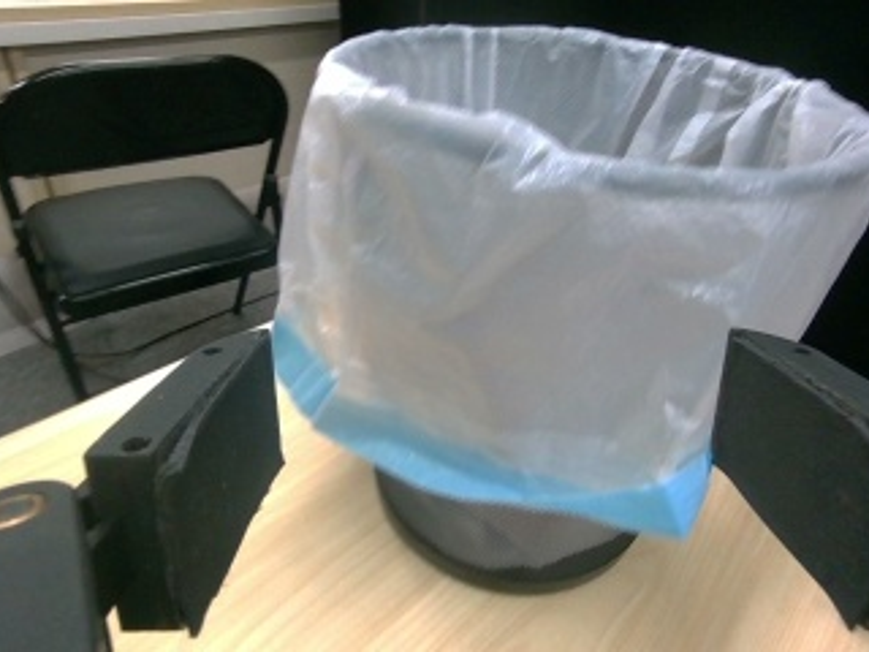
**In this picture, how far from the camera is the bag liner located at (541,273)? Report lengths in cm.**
18.7 centimetres

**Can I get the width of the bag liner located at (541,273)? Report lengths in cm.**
22.4 centimetres

